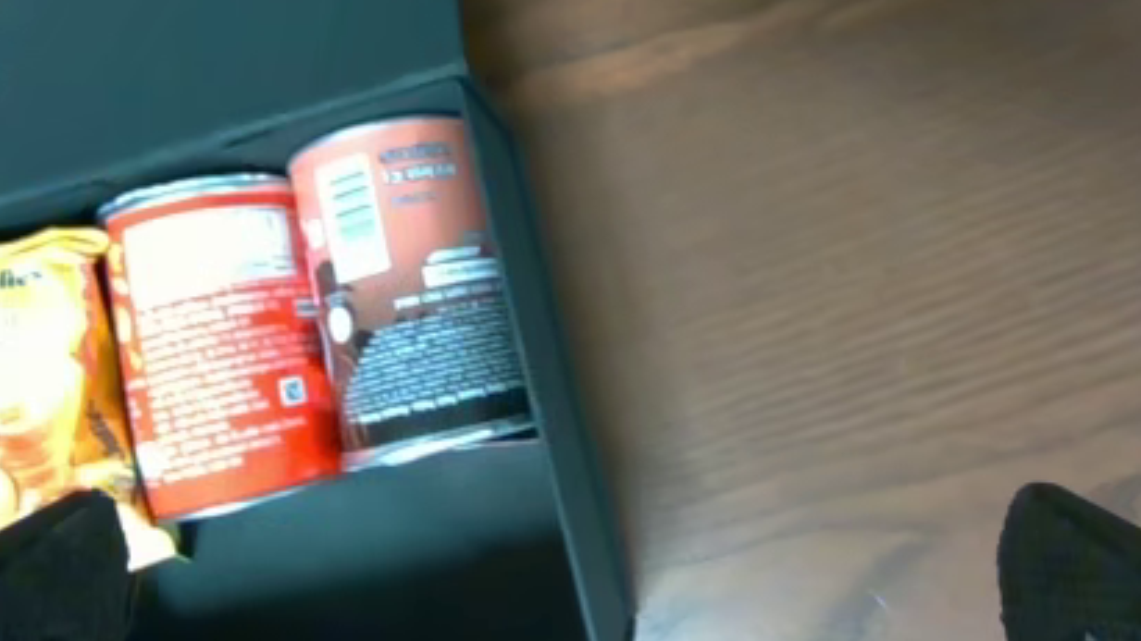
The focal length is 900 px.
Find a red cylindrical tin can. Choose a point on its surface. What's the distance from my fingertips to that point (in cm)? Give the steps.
Where the fingertips would meet: at (548, 557), depth: about 9.5 cm
Red cylindrical tin can: at (209, 287), depth: about 27.7 cm
Ahead = object depth - fingertip depth = 27.7 - 9.5 = 18.2 cm
Right of the fingertips: about -10.5 cm
Down from the fingertips: about -1.6 cm
Straight-line distance = sqrt(ahead^2 + right^2 + down^2) = sqrt(18.2^2 + (-10.5)^2 + (-1.6)^2) = 21.1 cm
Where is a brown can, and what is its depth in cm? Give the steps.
Pixel: (401, 248)
Edges: (374, 123), (441, 449)
Apparent span = sqrt((441 - 374)^2 + (449 - 123)^2) = 333 px
True span: about 9.9 cm
Distance = focal length * true span / apparent span = 900 * 9.9 / 333 = 26.8 cm
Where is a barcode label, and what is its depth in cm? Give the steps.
Pixel: (345, 176)
Edges: (338, 159), (364, 275)
Apparent span = sqrt((364 - 338)^2 + (275 - 159)^2) = 119 px
True span: about 3.7 cm
Distance = focal length * true span / apparent span = 900 * 3.7 / 119 = 28.0 cm
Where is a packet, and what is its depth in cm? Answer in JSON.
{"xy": [18, 287], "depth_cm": 27.6}
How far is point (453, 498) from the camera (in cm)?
32.6
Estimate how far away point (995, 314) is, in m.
0.311
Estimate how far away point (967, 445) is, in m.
0.307
